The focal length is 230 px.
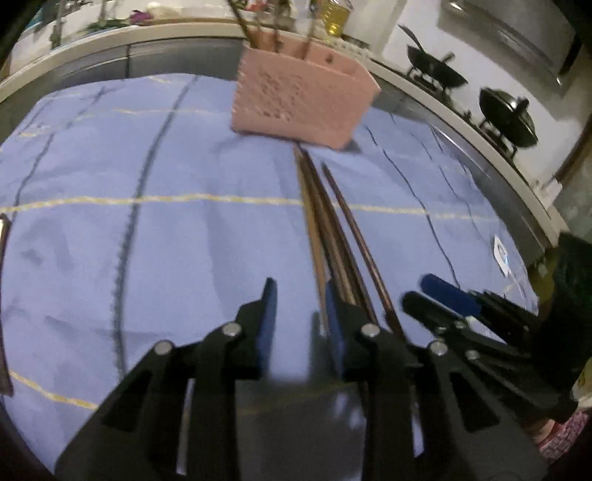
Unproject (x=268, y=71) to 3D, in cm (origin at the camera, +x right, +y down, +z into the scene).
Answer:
(-3.2, -16.3, 18.5)

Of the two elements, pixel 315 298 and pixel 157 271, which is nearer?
pixel 157 271

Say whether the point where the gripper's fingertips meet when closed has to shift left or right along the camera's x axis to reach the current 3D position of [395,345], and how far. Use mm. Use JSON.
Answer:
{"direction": "right", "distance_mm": 33}

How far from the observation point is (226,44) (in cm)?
46.0

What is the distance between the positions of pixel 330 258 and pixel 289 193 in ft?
0.240

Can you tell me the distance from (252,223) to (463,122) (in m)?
0.727

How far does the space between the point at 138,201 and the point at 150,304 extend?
0.283 ft

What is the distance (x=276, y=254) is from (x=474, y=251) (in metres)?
0.309

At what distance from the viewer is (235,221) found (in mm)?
172

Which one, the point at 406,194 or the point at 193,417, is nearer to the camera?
the point at 193,417

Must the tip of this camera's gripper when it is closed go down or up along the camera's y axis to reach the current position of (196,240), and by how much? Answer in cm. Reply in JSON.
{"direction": "up", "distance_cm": 3.0}

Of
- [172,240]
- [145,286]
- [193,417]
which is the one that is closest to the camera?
[193,417]

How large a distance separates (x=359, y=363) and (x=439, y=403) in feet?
0.097

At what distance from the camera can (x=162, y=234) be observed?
143 mm

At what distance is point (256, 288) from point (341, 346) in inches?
3.55

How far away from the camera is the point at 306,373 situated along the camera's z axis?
12.8 cm

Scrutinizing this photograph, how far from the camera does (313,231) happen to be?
19.4 cm

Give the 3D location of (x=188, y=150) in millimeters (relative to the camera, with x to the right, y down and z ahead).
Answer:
(-111, -83, 197)

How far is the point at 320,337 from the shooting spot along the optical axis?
5.71 inches

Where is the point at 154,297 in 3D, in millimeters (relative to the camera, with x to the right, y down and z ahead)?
(-91, 39, 118)

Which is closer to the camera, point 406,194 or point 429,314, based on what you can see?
point 429,314

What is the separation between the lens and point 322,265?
0.581ft

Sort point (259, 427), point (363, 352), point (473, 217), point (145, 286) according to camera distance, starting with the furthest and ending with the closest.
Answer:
point (473, 217) > point (145, 286) > point (259, 427) > point (363, 352)

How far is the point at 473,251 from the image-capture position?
0.279 meters

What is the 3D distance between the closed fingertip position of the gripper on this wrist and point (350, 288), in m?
0.058

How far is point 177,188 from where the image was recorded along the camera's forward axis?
0.169 meters

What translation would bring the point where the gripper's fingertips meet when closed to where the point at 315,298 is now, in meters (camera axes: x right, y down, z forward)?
(0.011, 0.011, 0.030)
